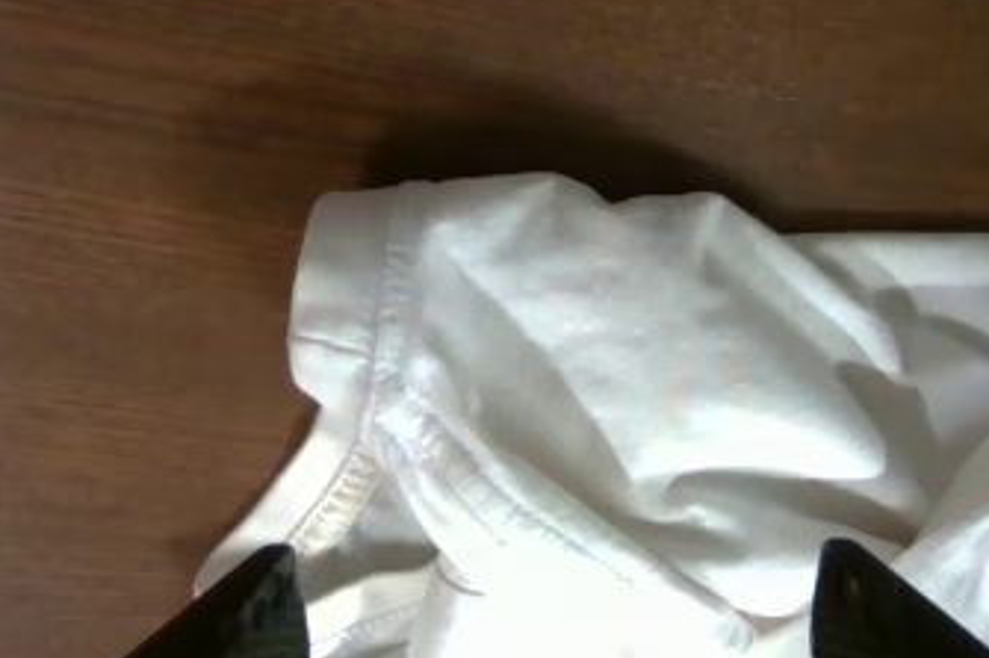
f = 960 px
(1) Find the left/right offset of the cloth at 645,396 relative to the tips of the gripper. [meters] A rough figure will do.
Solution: 0.02 meters to the right, more or less.
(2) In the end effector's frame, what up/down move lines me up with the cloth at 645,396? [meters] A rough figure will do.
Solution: Move the gripper 0.05 meters down.
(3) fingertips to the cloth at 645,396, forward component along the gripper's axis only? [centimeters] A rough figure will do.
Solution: 11 centimeters more.
